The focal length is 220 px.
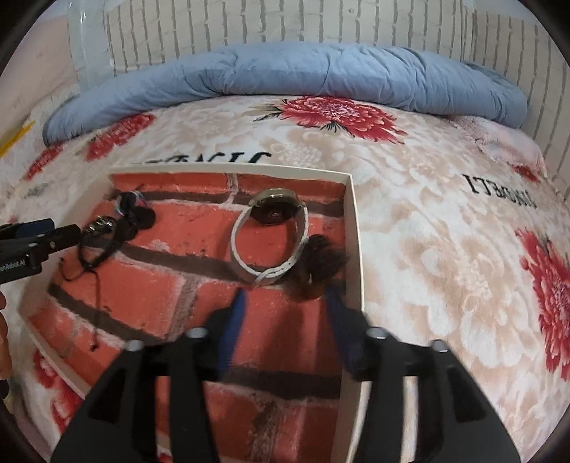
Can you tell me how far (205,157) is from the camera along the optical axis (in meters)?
0.281

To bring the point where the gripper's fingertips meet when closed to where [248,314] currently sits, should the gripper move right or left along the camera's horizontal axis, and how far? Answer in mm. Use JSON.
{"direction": "left", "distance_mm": 27}

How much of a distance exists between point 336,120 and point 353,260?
1.039 feet

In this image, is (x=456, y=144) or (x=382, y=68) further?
(x=382, y=68)

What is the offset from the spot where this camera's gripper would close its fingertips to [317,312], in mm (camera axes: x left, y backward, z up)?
(-22, -18, -19)

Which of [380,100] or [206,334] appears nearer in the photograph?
[206,334]

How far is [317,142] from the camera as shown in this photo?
0.286 metres

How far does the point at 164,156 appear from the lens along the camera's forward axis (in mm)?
290

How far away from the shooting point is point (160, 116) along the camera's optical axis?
455 millimetres

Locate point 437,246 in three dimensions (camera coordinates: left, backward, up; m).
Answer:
(-0.146, -0.175, -0.012)

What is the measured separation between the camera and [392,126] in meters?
0.368

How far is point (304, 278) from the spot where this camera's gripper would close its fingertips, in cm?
2.2

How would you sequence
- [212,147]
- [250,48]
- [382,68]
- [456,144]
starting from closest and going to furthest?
[212,147], [456,144], [382,68], [250,48]

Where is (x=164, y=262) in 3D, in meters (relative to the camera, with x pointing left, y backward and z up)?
(0.106, -0.171, -0.025)

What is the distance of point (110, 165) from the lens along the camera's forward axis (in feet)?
0.980

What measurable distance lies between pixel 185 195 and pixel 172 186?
0.027 metres

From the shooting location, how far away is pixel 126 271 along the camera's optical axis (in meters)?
0.162

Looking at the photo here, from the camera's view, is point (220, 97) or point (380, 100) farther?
point (220, 97)

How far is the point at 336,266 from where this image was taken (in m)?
0.144

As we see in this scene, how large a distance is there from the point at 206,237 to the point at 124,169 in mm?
175

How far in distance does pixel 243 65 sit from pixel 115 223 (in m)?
0.503

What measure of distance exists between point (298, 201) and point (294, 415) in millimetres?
156

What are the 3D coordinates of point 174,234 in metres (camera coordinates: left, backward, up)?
(0.106, -0.191, 0.000)

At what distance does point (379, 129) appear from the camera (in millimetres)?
347

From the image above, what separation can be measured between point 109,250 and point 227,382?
173mm

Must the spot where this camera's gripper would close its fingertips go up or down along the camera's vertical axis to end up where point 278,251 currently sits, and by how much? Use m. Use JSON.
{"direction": "up", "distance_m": 0.022}

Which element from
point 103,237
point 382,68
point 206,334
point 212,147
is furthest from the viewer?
point 382,68
